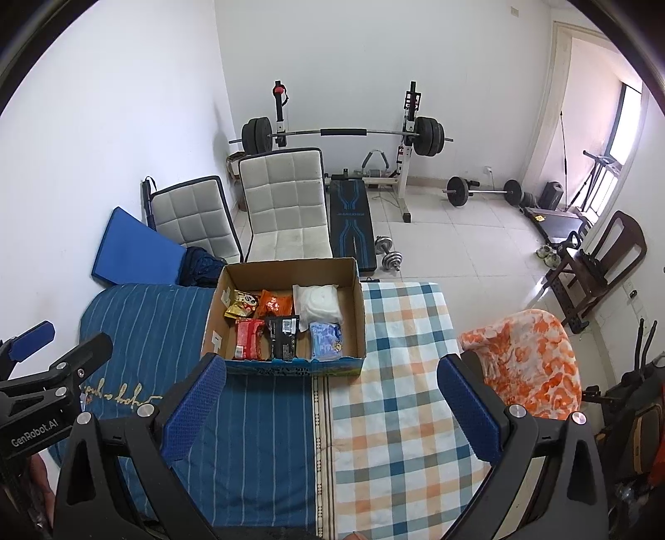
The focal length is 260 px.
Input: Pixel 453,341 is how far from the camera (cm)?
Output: around 58.4 centimetres
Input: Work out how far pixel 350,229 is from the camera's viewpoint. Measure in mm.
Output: around 1732 millimetres
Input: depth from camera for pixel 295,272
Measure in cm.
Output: around 64.5 centimetres
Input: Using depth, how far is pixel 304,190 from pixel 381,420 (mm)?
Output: around 1052 millimetres
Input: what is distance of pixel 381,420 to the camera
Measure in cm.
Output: around 48.2 centimetres
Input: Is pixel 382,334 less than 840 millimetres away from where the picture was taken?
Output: yep
